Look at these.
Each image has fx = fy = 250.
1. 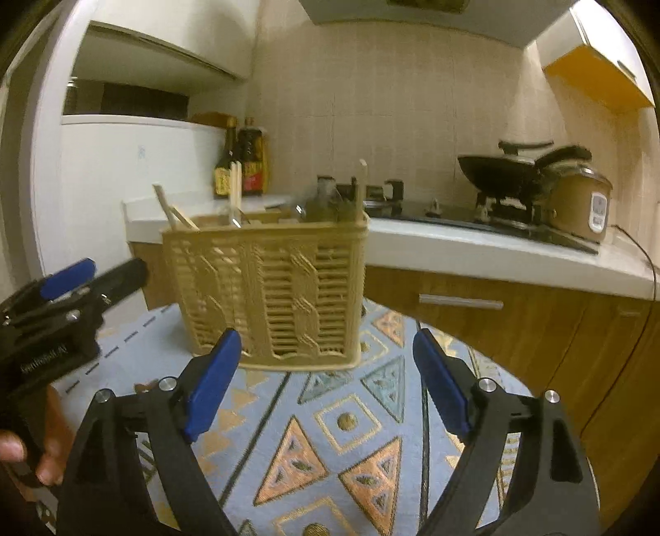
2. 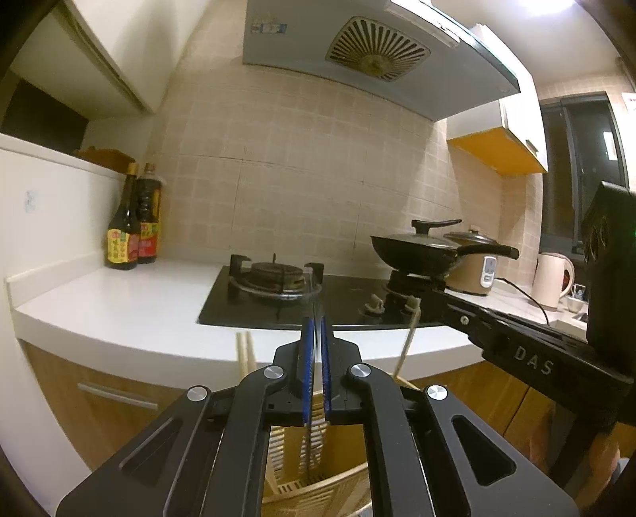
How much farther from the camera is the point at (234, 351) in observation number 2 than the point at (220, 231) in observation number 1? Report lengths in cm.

8.0 centimeters

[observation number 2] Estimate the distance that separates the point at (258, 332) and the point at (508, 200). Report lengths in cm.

151.5 centimeters

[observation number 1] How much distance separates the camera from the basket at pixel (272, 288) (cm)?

20.2 centimeters

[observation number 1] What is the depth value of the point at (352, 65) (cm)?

72.1 centimeters

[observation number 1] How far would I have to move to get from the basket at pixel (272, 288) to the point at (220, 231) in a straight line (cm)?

6.2 centimeters

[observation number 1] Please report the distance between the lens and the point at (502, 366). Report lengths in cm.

37.6 centimeters

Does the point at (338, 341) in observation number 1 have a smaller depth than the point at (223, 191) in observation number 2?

yep

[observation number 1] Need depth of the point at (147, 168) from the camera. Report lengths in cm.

48.3 centimeters

